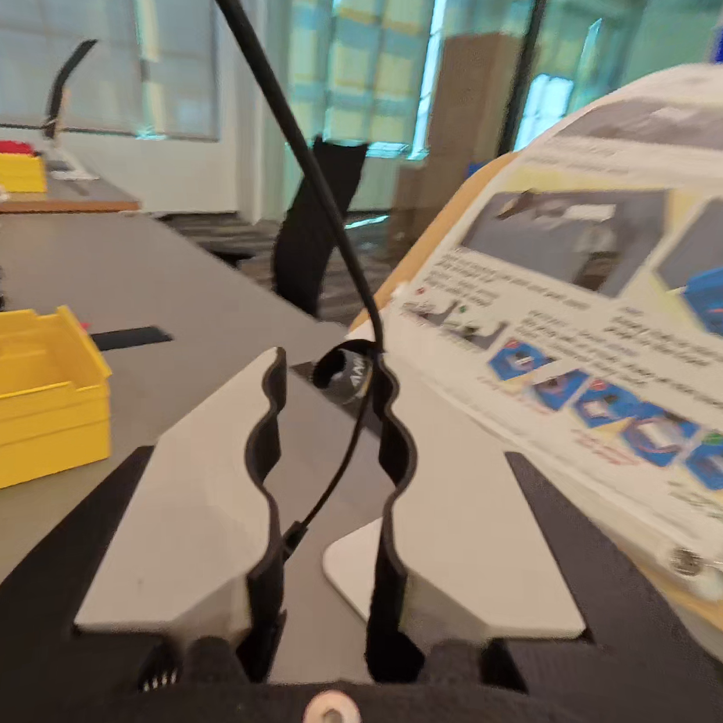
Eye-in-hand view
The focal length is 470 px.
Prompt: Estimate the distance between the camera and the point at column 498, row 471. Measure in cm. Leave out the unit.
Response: 8.9

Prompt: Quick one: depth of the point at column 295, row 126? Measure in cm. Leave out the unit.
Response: 11.0

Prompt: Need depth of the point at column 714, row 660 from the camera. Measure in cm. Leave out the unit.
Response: 35.5

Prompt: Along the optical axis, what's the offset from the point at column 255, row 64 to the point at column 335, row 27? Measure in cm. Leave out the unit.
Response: 511.7

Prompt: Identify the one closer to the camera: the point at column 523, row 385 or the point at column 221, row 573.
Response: point at column 221, row 573

